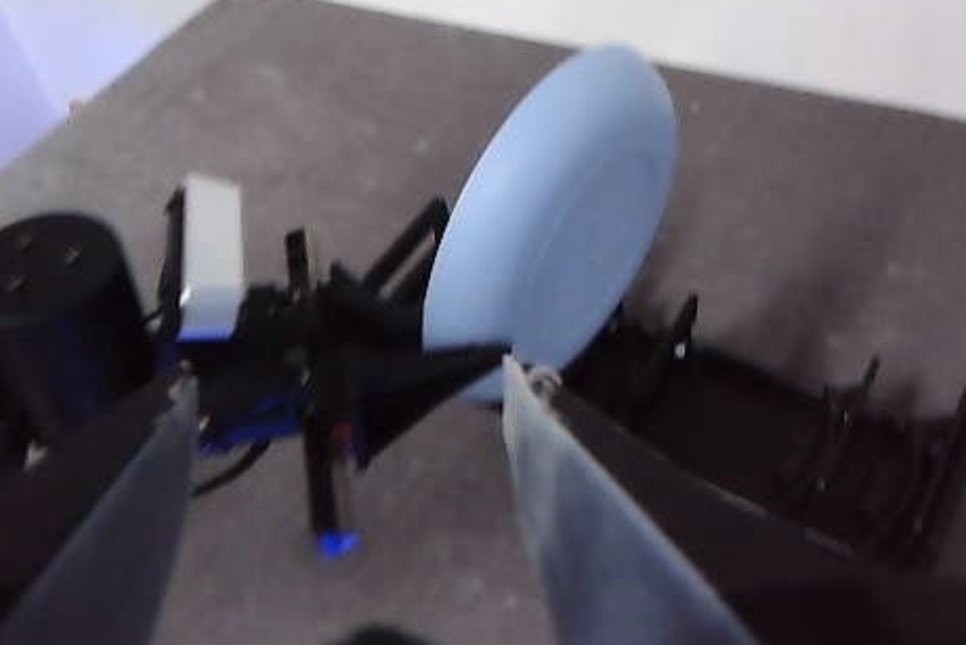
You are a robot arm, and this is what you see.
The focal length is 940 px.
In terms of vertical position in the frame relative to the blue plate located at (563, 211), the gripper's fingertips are further down.
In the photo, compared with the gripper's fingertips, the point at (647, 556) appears lower.
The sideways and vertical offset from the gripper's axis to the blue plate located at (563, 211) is 9.0 cm to the right and 8.5 cm down.
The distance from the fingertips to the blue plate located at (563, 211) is 30.9 cm.
